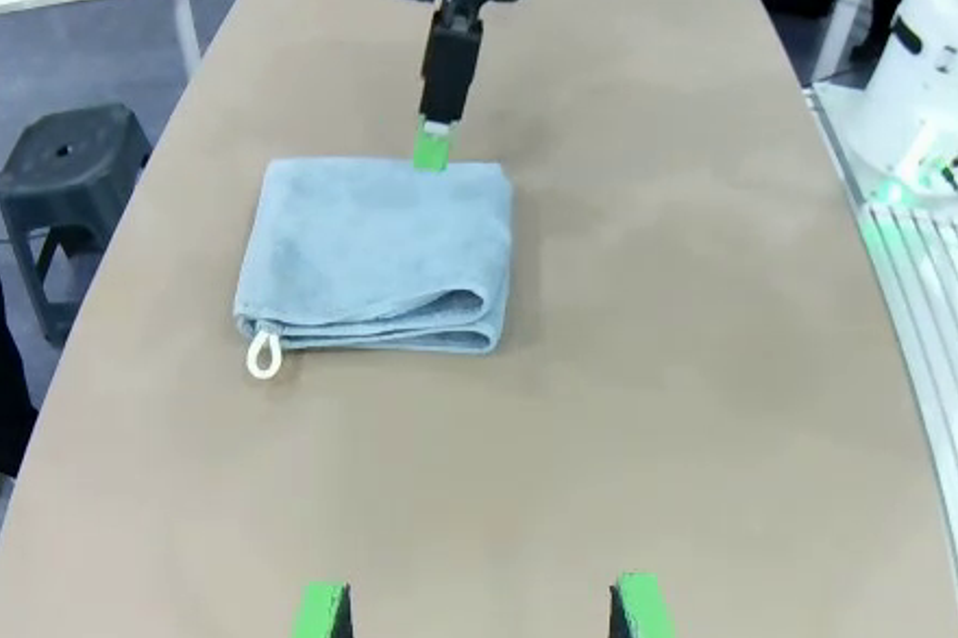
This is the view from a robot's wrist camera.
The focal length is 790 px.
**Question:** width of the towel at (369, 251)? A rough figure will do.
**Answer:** That'd be about 19cm.

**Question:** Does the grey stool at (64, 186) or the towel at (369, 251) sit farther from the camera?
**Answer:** The grey stool is more distant.

